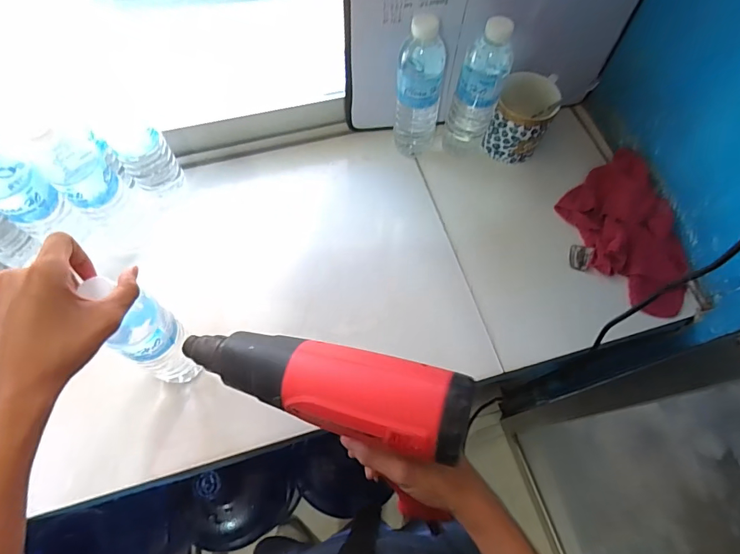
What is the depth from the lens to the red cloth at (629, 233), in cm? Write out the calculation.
Edge pixels: (590, 170), (679, 313)
True span across the view ~ 23.9 cm
Span in pixels = sqrt((679 - 590)**2 + (313 - 170)**2) = 168 px
Focal length ~ 440 px
Depth = focal length * true span / span in pixels = 440 * 23.9 / 168 = 62.6 cm
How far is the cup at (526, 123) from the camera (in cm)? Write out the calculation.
Edge pixels: (541, 74), (507, 164)
True span across the view ~ 14.1 cm
Span in pixels = sqrt((541 - 507)**2 + (164 - 74)**2) = 96 px
Depth = focal length * true span / span in pixels = 440 * 14.1 / 96 = 64.6 cm
